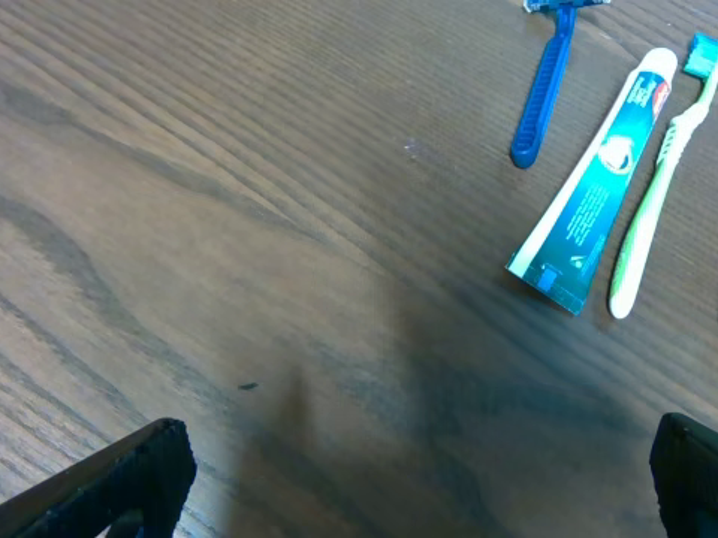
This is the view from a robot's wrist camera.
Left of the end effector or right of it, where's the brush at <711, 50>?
right

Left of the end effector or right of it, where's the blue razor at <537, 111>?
right

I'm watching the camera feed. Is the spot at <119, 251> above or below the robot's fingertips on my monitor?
above

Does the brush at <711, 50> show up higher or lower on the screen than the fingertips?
higher

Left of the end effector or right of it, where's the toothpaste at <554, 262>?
right

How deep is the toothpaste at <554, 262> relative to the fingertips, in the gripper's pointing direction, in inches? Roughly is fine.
4in

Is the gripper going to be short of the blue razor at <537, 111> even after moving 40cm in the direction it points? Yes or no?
no

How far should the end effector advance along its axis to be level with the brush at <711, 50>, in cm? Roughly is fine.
21cm

